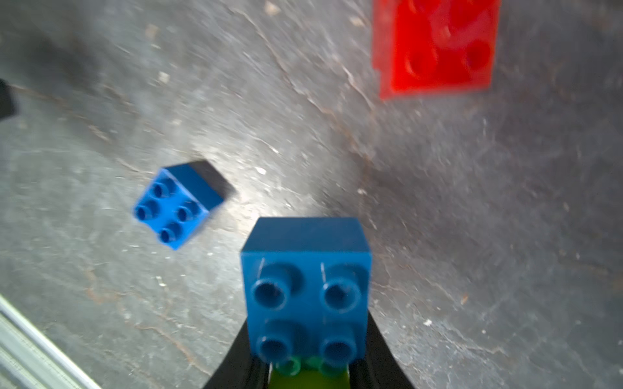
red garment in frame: N
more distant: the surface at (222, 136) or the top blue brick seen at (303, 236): the surface at (222, 136)
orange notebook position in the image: orange notebook not found
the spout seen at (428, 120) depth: can't see any spout
